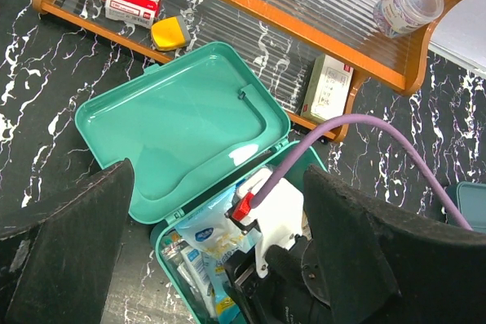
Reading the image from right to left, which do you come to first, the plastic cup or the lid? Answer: The plastic cup.
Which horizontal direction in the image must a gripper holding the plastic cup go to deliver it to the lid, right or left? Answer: Left.
